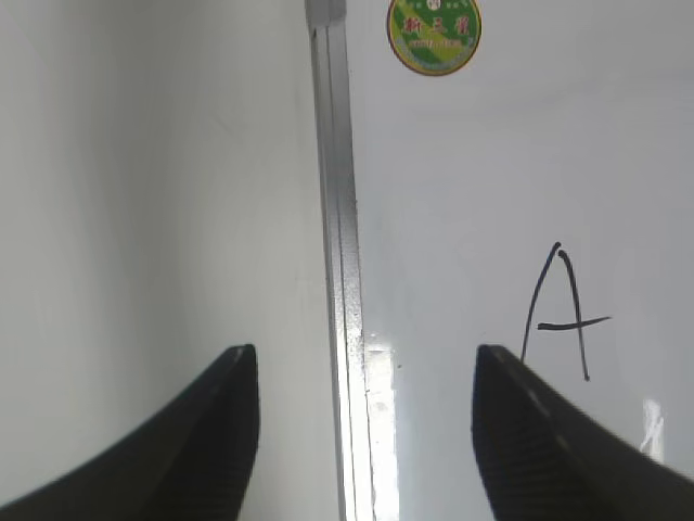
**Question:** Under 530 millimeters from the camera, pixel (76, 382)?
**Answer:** Yes

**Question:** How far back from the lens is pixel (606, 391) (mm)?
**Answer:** Around 329 millimeters

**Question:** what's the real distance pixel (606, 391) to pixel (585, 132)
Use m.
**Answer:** Around 0.157 meters

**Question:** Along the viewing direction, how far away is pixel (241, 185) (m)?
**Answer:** Around 0.293 meters

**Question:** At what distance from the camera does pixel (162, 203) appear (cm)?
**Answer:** Around 28.9 centimeters

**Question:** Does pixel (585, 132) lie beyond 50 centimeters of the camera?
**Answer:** No

